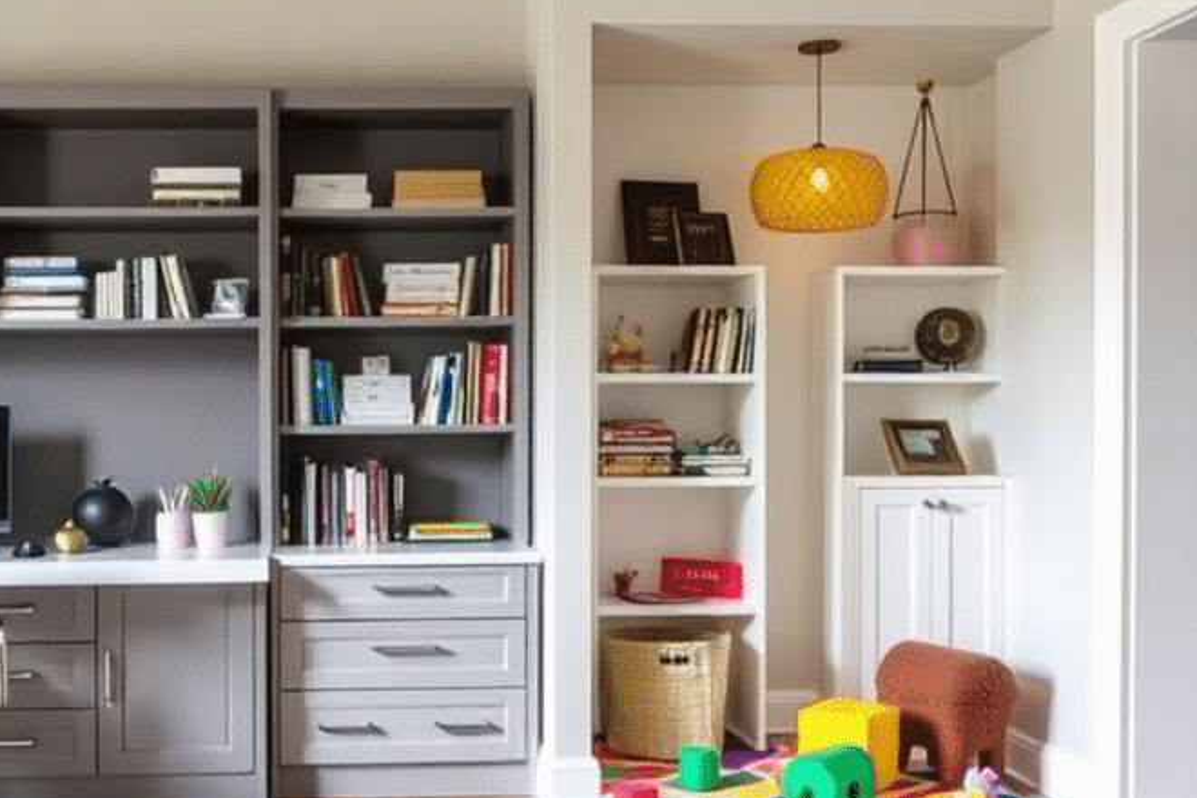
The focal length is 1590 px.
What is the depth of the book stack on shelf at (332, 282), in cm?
488.3
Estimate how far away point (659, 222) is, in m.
5.504
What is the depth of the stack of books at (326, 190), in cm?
478.9
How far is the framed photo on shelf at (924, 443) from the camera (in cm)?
546.1
